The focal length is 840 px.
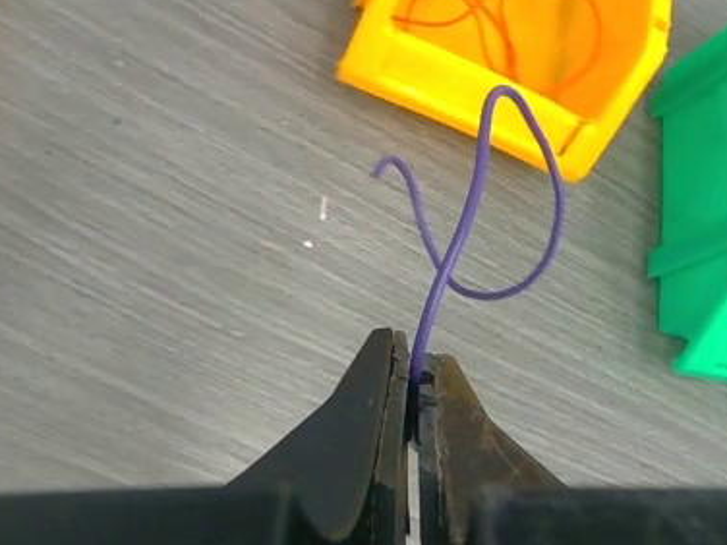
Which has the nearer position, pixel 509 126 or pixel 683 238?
pixel 509 126

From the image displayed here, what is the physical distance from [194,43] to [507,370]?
0.636 ft

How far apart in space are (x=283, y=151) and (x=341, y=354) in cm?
8.9

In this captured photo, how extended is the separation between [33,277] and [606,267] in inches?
9.91

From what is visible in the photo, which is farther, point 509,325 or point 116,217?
point 509,325

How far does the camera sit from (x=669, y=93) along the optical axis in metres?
0.420

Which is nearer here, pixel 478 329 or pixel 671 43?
pixel 478 329

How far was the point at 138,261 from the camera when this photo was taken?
1.069ft

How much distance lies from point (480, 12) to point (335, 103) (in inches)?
3.74

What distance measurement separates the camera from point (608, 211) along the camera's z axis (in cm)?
40.7

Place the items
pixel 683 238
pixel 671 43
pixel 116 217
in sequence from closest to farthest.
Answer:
pixel 116 217 → pixel 683 238 → pixel 671 43

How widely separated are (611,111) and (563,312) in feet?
0.310

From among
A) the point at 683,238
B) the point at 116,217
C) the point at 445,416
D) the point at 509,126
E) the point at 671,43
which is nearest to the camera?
the point at 445,416

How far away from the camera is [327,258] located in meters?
0.352

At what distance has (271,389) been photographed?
0.330 m

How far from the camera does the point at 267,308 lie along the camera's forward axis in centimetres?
33.8

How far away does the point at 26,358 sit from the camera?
305 mm

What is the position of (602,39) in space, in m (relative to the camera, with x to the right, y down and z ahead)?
(0.112, -0.109, 0.382)

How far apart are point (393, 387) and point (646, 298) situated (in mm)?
311

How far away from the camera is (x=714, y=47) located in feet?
1.313

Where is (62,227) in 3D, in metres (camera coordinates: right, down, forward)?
(-0.111, -0.017, 0.320)

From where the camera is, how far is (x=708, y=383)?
0.401 meters

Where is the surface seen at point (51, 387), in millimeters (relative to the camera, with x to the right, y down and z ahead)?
(-110, 41, 305)
